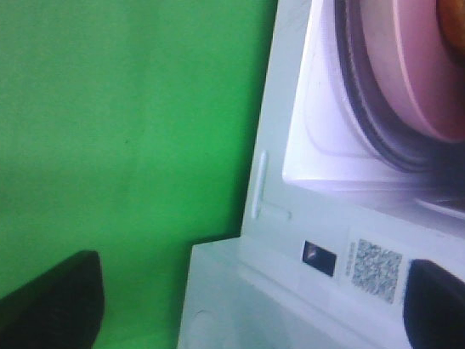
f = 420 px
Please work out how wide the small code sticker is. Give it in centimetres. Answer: 2.4
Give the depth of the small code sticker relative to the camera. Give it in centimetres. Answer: 18.9
